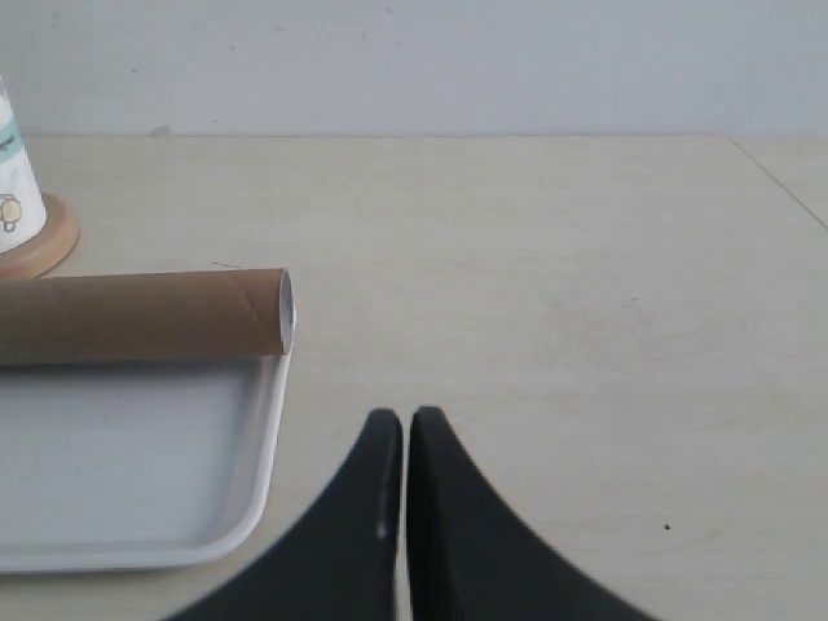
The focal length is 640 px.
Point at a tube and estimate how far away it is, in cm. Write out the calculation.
Position in the image: (144, 315)
Opposite edges: (143, 275), (146, 360)
Apparent span = sqrt((146 - 143)^2 + (360 - 275)^2) = 85 px
Real span: about 4.7 cm
Distance = focal length * real span / apparent span = 640 * 4.7 / 85 = 35.4 cm
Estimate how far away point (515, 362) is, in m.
0.39
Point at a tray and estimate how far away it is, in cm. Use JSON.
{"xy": [131, 480], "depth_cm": 31.9}
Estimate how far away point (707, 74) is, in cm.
63.3
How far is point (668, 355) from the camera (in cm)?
39.8
